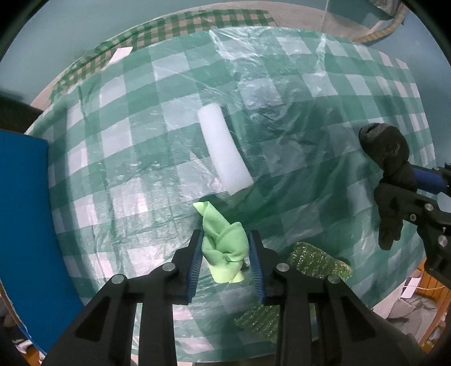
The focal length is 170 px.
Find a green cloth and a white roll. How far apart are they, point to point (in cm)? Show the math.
Green cloth: at (224, 244), depth ≈ 10.8 cm
White roll: at (232, 171), depth ≈ 12.4 cm
Difference across the image ≈ 4.9 cm
Depth difference = 12.4 - 10.8 = 1.6 cm
Straight-line distance = √(difference across the image² + depth difference²) = √(4.9² + 1.6²) = 5.2 cm
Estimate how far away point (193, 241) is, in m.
0.100
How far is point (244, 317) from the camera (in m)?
0.130
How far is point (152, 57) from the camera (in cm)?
13.1
